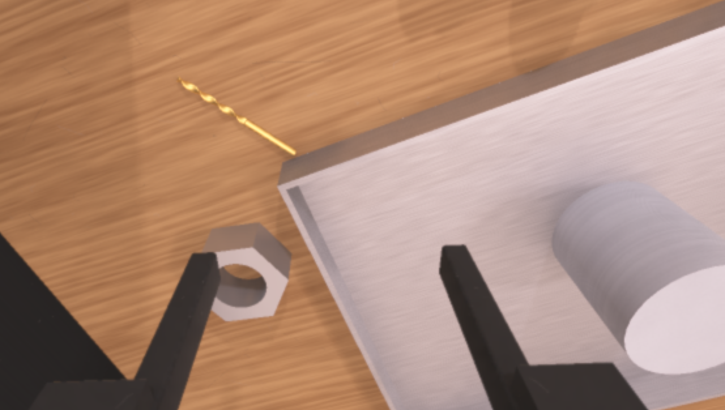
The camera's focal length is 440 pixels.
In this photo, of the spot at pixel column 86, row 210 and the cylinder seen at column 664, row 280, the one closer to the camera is the cylinder seen at column 664, row 280.
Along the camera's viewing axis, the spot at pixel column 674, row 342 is 16cm out.
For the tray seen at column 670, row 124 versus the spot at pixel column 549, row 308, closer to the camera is the tray seen at column 670, row 124.
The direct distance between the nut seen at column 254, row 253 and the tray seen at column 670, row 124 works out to 18cm.
